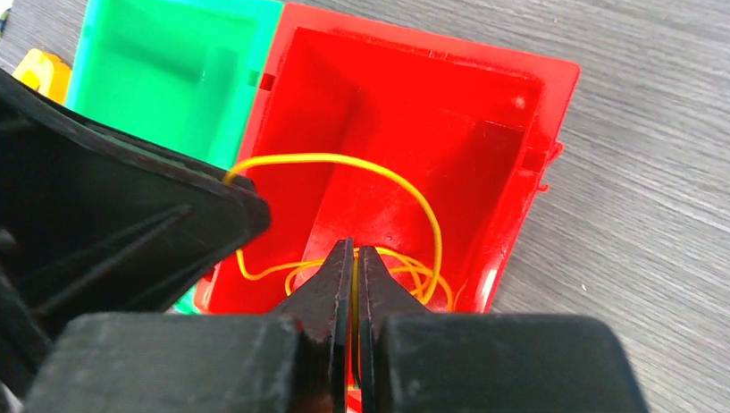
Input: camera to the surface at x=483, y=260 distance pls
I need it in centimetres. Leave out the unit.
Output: 13.6
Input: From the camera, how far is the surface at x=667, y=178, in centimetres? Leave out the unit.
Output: 18.3
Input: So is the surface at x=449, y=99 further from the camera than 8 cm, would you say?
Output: yes
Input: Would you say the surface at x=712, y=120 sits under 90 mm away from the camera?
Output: no
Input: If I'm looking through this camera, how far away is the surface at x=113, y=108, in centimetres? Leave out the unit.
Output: 21.8
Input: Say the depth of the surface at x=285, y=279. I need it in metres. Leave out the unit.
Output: 0.227
